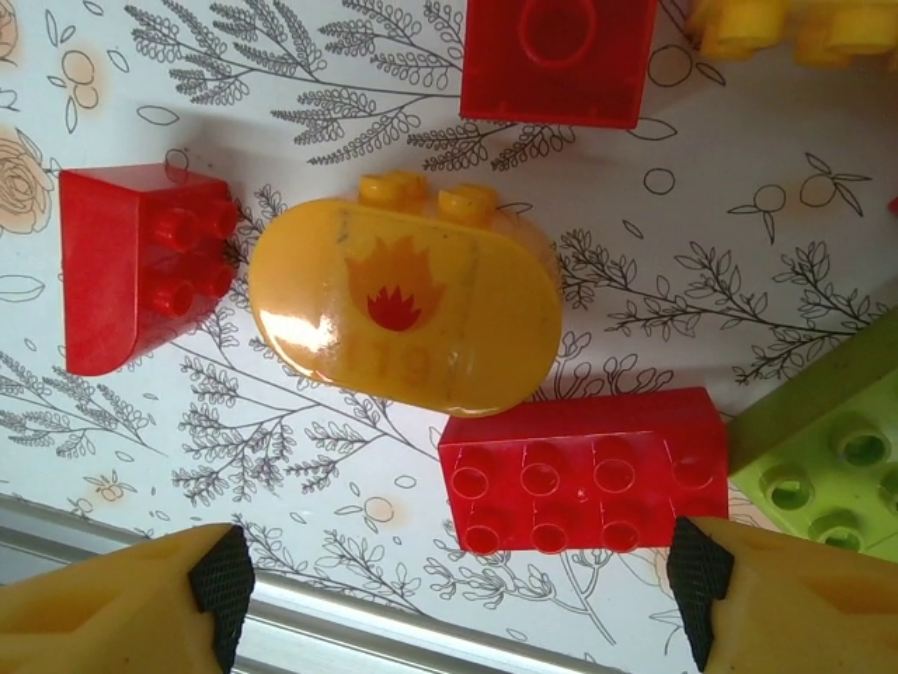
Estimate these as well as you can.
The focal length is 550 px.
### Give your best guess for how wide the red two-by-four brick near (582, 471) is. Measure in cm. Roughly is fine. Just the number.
4

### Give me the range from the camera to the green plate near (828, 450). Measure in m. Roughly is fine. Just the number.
0.11

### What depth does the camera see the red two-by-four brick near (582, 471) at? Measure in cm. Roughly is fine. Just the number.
12

